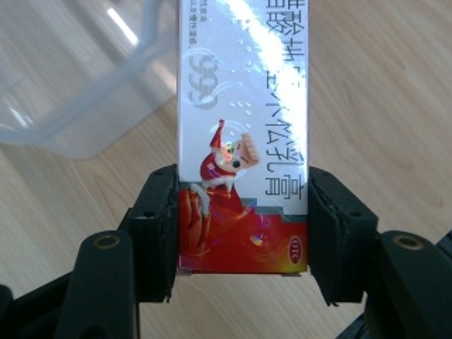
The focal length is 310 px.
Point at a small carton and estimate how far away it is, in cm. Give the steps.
Location: (243, 74)
Edge pixels: (180, 136), (307, 136)
Span in pixels = 307 - 180 = 127 px
True span ≈ 3.8 cm
Depth = focal length · true span / span in pixels = 310 · 3.8 / 127 = 9.3 cm
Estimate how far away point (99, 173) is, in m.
0.26
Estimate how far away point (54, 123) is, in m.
0.26
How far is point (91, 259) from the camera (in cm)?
6.3
